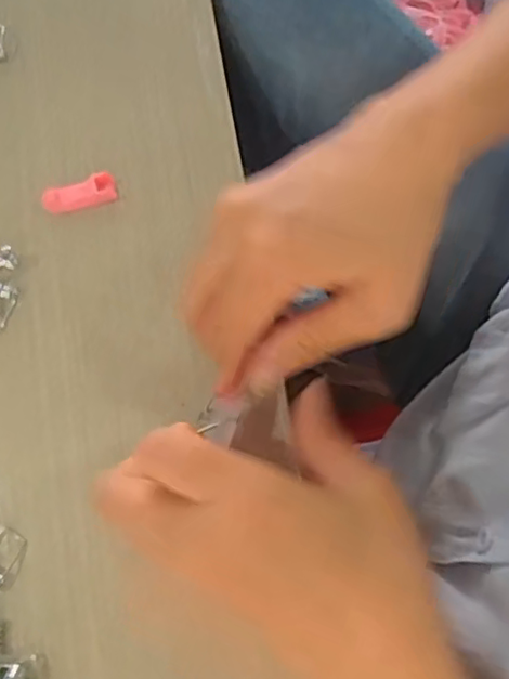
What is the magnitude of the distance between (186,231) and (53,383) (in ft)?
0.307

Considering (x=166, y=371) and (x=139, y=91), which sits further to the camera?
(x=139, y=91)

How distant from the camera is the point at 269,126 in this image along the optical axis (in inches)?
15.70

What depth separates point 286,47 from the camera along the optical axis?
370 mm

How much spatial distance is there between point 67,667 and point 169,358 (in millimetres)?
133

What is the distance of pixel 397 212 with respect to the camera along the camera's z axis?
23.9cm

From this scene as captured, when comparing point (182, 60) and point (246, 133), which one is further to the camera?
point (246, 133)

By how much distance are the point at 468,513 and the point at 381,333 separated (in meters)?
0.123

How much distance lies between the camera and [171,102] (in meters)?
0.345

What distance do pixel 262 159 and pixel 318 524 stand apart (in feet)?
0.842

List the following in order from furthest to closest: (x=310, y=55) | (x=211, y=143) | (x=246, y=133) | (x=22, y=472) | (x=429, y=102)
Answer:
(x=246, y=133) > (x=310, y=55) > (x=211, y=143) > (x=22, y=472) > (x=429, y=102)

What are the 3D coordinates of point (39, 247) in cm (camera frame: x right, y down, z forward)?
(-10.3, -4.4, 31.9)

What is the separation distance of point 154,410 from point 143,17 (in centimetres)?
21.6

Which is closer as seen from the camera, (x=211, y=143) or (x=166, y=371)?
(x=166, y=371)

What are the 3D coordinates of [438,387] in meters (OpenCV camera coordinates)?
(0.116, 0.030, 0.433)

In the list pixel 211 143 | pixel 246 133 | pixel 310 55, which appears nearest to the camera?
pixel 211 143

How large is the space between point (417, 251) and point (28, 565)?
20.1cm

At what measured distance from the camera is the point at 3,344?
302 millimetres

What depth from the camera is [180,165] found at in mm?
331

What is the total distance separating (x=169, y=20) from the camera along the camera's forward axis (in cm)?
36.0

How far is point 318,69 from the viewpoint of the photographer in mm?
373

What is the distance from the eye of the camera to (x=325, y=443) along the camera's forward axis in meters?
0.263

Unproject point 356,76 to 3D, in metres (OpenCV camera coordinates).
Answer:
(0.056, -0.145, 0.374)
